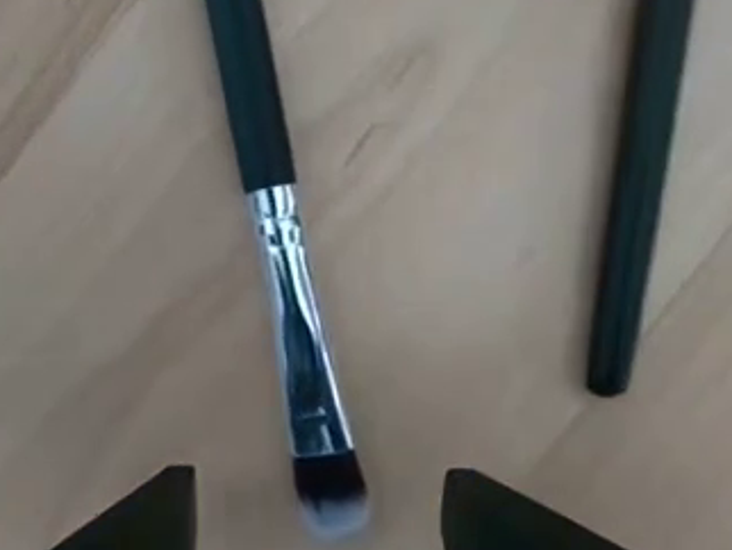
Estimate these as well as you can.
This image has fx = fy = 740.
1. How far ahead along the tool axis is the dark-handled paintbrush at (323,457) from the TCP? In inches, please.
Looks like 0.3 inches.
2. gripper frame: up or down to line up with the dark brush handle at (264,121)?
Move the gripper up.
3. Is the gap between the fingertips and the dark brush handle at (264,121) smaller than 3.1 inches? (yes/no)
yes
